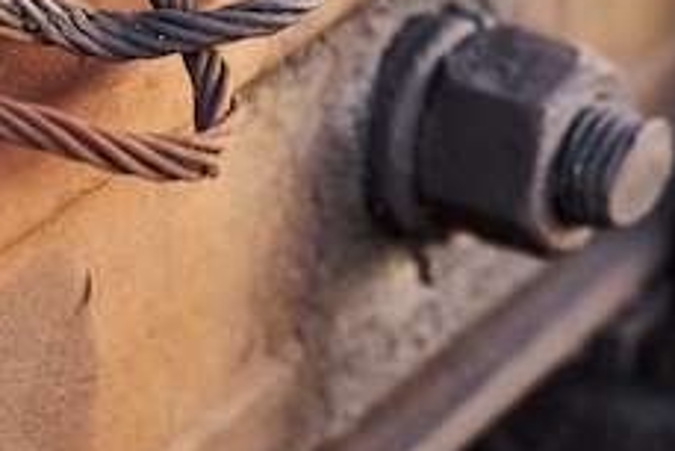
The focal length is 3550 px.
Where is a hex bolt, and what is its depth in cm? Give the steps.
Location: (508, 137)
Edges: (375, 104), (667, 178)
Span in pixels = √((667 - 375)² + (178 - 104)²) = 301 px
Real span ≈ 6.0 cm
Distance from the camera = focal length · real span / span in pixels = 3550 · 6.0 / 301 = 70.8 cm
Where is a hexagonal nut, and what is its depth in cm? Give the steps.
Location: (508, 134)
Edges: (478, 234), (534, 33)
Span in pixels = √((534 - 478)² + (234 - 33)²) = 209 px
Real span ≈ 4.1 cm
Distance from the camera = focal length · real span / span in pixels = 3550 · 4.1 / 209 = 69.6 cm
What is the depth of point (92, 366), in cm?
66.4
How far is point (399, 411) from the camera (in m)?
0.749
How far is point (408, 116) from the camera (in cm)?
71.2
